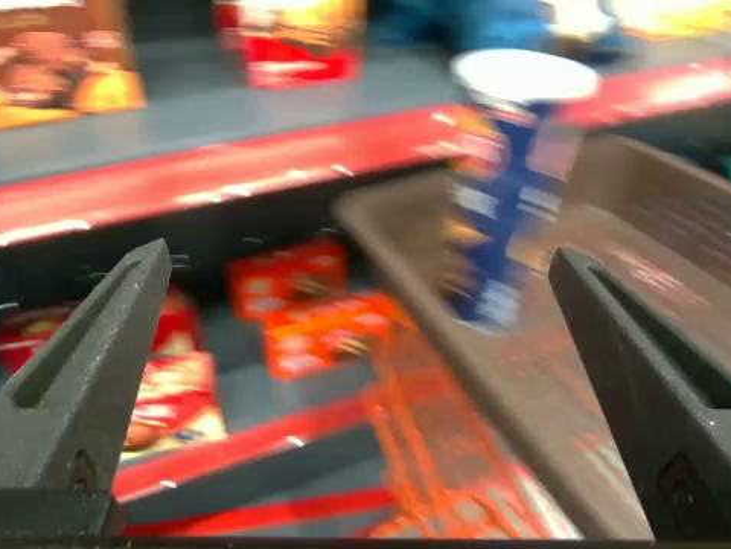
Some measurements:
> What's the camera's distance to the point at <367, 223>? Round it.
42 centimetres
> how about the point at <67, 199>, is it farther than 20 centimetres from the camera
yes
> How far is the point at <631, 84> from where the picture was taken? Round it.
51 centimetres
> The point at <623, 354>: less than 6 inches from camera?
yes
